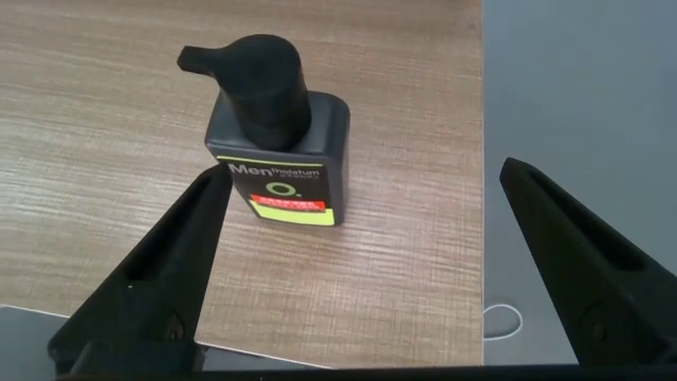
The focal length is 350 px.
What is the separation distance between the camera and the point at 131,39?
0.28 meters

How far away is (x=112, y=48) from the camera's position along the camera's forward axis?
27.5 centimetres

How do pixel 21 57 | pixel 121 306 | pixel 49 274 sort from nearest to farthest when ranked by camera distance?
pixel 121 306 < pixel 49 274 < pixel 21 57

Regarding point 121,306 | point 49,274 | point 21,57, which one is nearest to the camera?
point 121,306

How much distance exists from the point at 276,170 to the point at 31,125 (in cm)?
21.9

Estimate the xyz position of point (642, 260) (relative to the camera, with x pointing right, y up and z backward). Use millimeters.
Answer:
(69, -16, -75)

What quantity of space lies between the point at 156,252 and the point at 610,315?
4.07 inches

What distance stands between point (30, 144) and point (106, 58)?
8.5 cm

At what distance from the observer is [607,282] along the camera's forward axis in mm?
72

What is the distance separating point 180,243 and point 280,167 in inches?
3.14

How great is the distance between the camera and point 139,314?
66mm

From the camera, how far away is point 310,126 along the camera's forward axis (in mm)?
154

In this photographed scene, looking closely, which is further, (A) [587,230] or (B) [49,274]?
(B) [49,274]

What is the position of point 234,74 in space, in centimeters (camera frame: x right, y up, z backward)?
(-3.6, 4.1, -12.4)

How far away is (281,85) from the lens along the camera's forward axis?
12.2cm

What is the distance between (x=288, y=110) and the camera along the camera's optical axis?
0.432ft

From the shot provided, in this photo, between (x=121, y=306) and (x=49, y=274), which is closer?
(x=121, y=306)

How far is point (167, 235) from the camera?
0.287 feet

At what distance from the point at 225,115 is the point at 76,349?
113 mm

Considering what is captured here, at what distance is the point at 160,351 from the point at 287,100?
91 millimetres

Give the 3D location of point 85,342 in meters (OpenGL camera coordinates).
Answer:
(-0.045, -0.028, -0.061)

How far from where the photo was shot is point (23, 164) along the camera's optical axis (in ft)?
0.79
